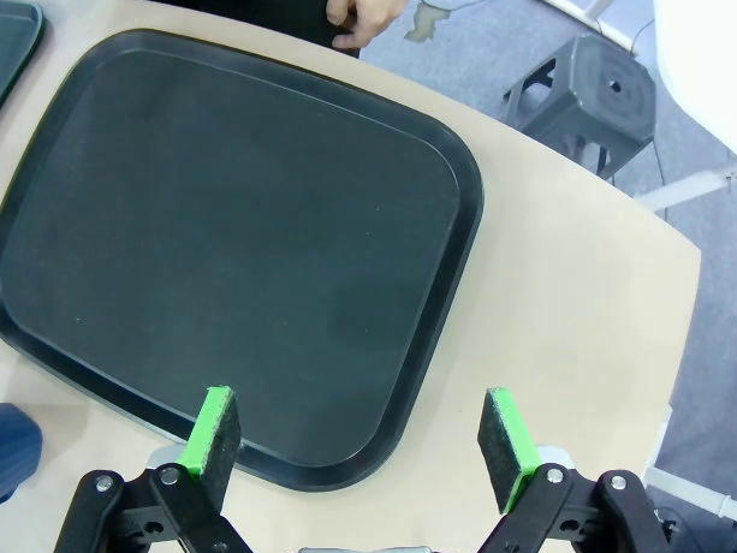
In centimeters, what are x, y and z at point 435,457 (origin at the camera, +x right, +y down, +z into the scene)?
(4.8, 12.7, 28.5)

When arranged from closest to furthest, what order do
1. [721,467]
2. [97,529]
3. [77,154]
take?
1. [97,529]
2. [77,154]
3. [721,467]

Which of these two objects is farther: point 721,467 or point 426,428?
point 721,467

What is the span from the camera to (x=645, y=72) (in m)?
0.892

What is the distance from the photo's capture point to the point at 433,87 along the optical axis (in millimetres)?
1258

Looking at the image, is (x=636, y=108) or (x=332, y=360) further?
(x=636, y=108)

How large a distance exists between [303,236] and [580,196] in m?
0.219

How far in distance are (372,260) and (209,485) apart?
0.208 m

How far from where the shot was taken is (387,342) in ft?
0.934

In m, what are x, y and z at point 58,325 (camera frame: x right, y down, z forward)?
(-0.226, 0.034, 0.259)

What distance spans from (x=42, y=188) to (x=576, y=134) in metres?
1.062

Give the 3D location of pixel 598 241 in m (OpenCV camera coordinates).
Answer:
(0.185, -0.029, 0.316)

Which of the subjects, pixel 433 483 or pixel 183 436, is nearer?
pixel 183 436

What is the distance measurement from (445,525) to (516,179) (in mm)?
265

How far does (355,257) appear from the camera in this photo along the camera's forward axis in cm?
28.8

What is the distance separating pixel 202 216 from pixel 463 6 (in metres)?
1.446

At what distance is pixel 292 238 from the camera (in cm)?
28.5

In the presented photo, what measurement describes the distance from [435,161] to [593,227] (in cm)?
14.0

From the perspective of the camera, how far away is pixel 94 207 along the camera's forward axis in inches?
10.66

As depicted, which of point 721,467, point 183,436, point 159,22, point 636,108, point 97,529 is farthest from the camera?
point 721,467

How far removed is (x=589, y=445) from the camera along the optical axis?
0.980ft

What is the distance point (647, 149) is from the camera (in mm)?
1336

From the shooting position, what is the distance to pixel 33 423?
0.246m
